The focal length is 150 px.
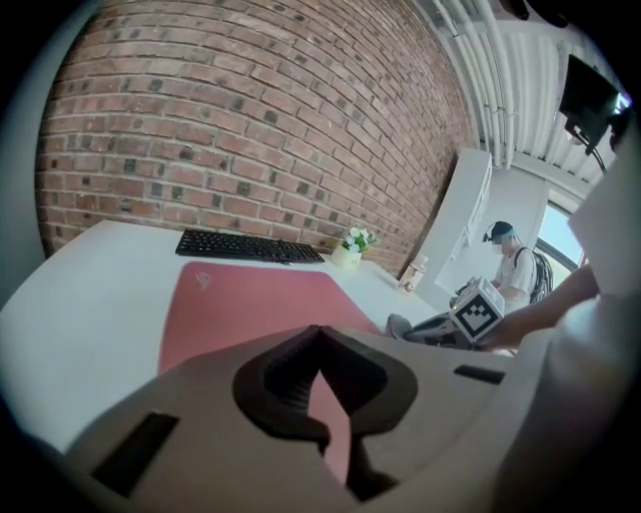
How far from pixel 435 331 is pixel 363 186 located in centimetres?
61.5

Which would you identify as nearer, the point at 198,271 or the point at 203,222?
the point at 198,271

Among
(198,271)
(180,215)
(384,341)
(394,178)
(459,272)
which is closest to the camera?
(384,341)

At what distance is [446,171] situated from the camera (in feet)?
3.198

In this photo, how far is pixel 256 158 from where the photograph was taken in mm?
396

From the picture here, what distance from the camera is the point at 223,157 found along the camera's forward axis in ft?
1.145

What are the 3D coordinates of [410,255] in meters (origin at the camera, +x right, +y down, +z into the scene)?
(0.839, 0.028, 1.261)

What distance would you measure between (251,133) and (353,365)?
54.0 cm

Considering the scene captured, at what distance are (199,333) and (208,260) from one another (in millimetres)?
203

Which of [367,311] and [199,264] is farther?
[367,311]

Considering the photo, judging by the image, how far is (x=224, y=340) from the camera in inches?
6.87

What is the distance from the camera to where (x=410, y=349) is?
0.215 feet

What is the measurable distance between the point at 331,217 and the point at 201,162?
0.506 metres

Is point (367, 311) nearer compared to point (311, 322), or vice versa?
point (311, 322)

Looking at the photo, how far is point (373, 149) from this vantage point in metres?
0.569

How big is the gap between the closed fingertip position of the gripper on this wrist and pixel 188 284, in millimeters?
274

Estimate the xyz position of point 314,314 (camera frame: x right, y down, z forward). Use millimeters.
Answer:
(-7, 128, 302)

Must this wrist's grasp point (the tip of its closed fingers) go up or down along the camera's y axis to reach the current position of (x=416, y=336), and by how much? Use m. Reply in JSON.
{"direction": "down", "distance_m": 0.114}

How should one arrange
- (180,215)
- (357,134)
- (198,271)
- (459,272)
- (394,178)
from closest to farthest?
(198,271) → (180,215) → (357,134) → (394,178) → (459,272)

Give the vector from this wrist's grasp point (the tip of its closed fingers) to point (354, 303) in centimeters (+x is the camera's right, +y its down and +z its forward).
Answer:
(8.9, 8.4, 28.5)

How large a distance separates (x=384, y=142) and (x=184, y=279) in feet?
2.828

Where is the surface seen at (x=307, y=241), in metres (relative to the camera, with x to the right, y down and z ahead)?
(-0.045, -0.047, 0.640)

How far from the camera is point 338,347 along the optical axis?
3.18 inches

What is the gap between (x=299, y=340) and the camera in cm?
8.4

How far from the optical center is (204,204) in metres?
0.381

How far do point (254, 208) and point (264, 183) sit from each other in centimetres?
8.8

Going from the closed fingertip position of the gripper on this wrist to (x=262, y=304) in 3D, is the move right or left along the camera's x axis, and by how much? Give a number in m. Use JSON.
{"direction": "left", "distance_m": 0.114}
